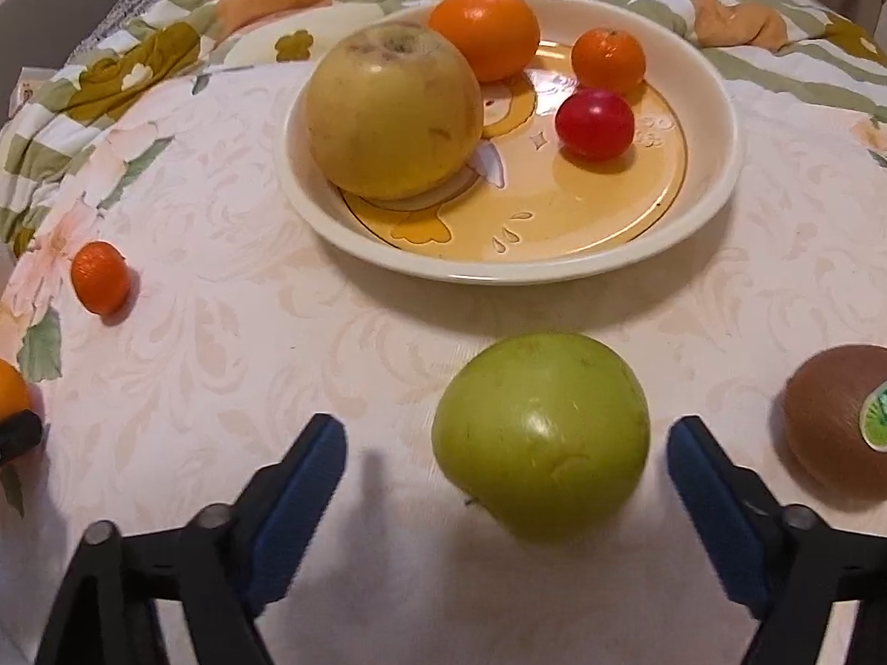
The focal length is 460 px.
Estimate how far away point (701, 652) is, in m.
0.10
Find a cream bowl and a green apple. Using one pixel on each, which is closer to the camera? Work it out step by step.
Cream bowl: pixel (719, 165), depth ≈ 15.5 cm
Green apple: pixel (541, 433), depth ≈ 9.3 cm
Depths: 9.3 < 15.5
Answer: green apple
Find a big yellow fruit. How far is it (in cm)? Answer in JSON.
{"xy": [393, 113], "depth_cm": 13.8}
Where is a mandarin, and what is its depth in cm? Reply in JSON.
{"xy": [608, 58], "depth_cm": 19.1}
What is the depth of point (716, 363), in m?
0.15
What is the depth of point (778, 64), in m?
0.57
